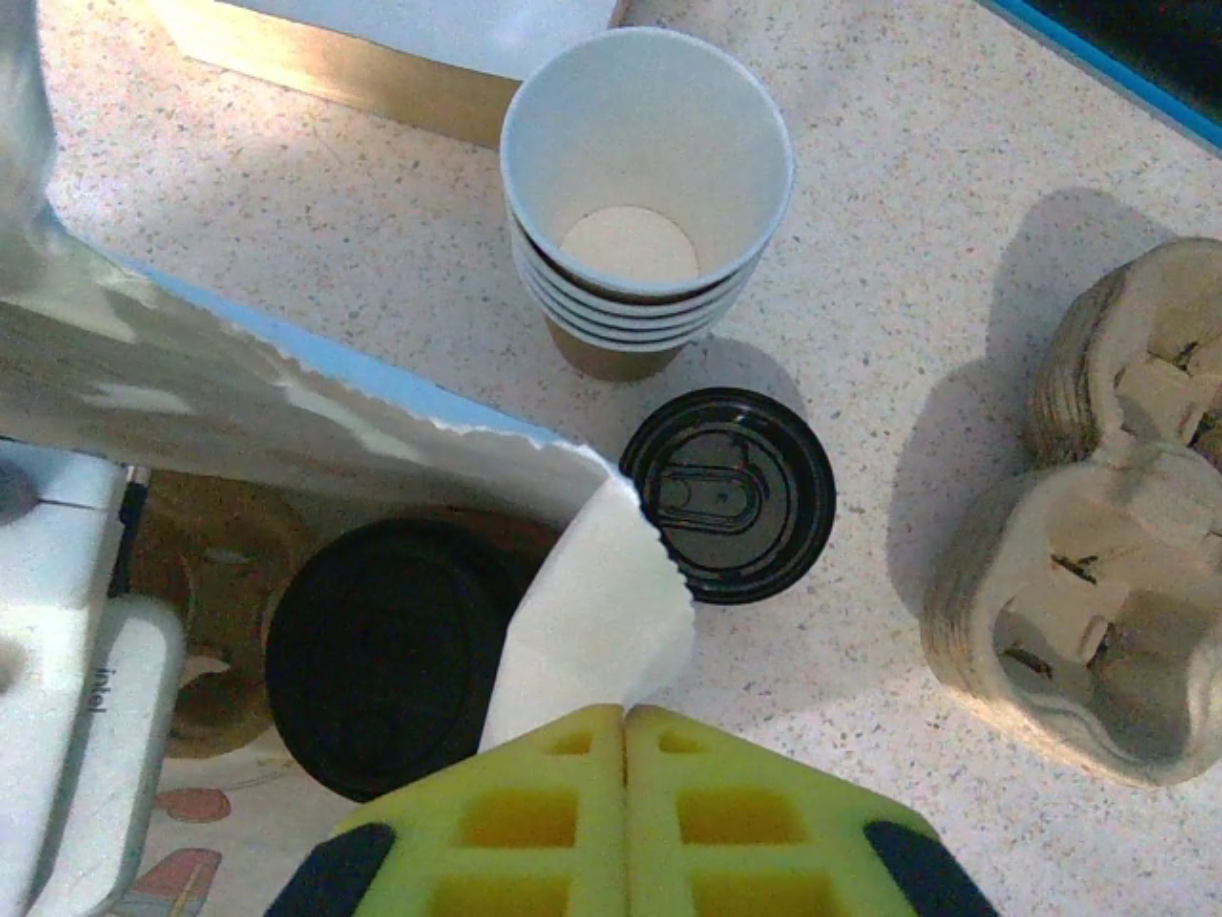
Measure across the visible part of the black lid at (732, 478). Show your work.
Real span ≈ 8.8 cm
Edge pixels: (683, 396), (794, 581)
Span in the image = √((794 − 683)² + (581 − 396)²) = 216 px
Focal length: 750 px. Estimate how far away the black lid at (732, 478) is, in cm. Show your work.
Distance from the camera = focal length × real span / span in the image = 750 × 8.8 / 216 = 30.6 cm
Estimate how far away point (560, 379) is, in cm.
35.5
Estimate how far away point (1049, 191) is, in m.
0.392
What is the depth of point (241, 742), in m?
0.275
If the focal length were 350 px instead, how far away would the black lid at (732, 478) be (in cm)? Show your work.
Distance from the camera = focal length × real span / span in the image = 350 × 8.8 / 216 = 14.3 cm
